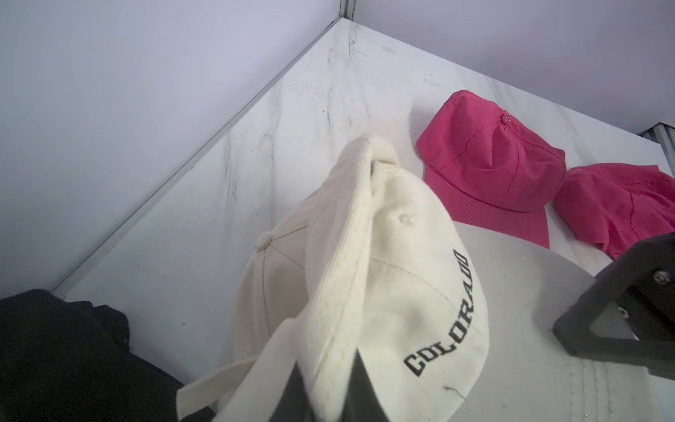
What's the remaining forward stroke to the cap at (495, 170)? 231 mm along the approach axis.
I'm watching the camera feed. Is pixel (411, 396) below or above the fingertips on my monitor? Pixel (411, 396) appears below the fingertips in the frame.
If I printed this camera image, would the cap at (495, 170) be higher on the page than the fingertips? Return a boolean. True.
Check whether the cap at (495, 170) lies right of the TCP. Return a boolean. True
